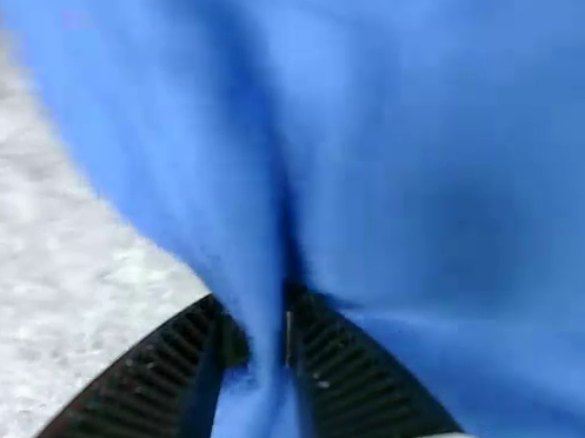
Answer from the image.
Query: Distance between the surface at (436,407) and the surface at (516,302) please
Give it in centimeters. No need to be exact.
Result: They're about 6 cm apart.
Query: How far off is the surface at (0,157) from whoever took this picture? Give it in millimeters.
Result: The surface at (0,157) sits about 114 mm away.
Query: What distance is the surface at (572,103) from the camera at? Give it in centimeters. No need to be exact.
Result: The surface at (572,103) sits about 11 cm away.
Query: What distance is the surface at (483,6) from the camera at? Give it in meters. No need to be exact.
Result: Its depth is about 0.10 m.
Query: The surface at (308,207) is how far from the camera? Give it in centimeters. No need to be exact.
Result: Roughly 12 cm from the viewpoint.
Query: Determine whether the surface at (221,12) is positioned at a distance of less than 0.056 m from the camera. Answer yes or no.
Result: no
